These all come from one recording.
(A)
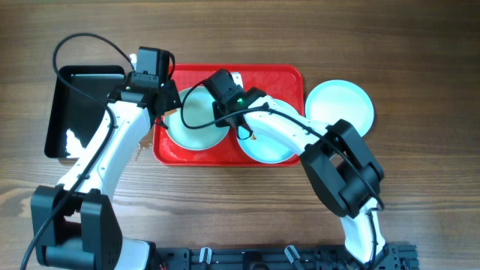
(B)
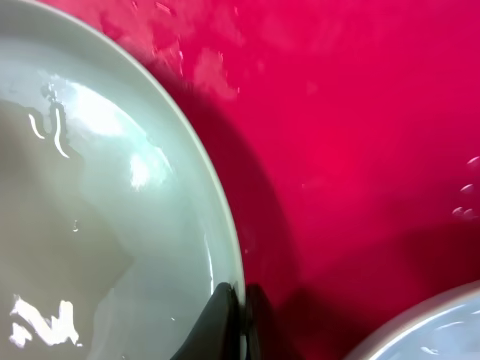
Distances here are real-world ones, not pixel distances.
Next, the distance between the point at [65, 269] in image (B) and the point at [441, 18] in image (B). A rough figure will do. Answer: Just about 148 millimetres.
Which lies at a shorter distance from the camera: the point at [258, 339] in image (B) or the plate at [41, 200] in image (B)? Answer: Pretty sure it's the point at [258, 339] in image (B).
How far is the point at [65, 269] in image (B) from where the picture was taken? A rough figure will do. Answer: I'd say 111 millimetres.
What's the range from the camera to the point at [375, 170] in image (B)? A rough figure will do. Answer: Roughly 103 millimetres.
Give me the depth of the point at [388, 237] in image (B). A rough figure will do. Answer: About 104 millimetres.
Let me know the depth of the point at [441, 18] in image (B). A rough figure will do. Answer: Its depth is about 100 millimetres.
